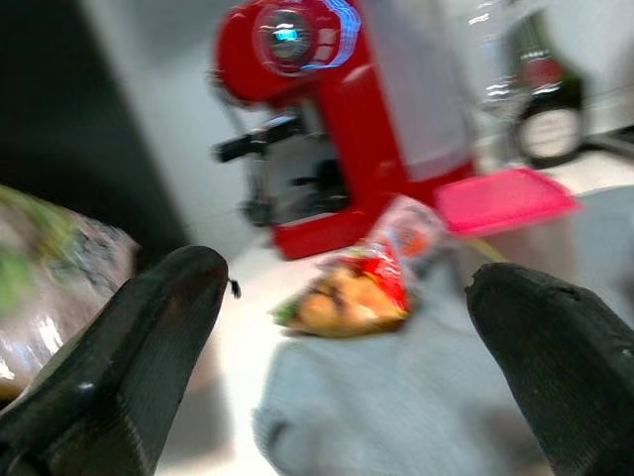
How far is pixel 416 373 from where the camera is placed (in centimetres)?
20.9

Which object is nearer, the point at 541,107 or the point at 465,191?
the point at 465,191

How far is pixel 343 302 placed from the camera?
25.4cm

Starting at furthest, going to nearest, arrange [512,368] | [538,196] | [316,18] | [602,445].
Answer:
[316,18]
[538,196]
[512,368]
[602,445]

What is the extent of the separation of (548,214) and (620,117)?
45.5 centimetres

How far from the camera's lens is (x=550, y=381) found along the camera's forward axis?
73 millimetres

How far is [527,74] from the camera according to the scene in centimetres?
44.5

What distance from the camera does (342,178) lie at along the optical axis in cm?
49.0

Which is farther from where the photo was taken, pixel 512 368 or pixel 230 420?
pixel 230 420

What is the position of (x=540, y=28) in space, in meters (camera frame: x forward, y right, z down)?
(0.444, 0.253, -0.230)

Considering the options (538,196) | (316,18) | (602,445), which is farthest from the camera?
(316,18)

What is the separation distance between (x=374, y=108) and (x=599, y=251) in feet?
0.784

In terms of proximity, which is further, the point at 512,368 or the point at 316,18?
the point at 316,18

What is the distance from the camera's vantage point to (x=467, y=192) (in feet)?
0.855

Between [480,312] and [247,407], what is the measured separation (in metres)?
0.181

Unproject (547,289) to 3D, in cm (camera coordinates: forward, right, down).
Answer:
(7.5, 4.4, 1.0)

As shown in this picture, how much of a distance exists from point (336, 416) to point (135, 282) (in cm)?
15.7

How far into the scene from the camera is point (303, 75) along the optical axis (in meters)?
0.411

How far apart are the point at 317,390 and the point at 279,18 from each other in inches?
13.47

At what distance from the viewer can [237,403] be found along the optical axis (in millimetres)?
244

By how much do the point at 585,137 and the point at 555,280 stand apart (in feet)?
1.540

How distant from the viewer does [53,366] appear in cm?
5.9

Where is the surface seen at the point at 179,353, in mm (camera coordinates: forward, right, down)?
(79, -26, 23)
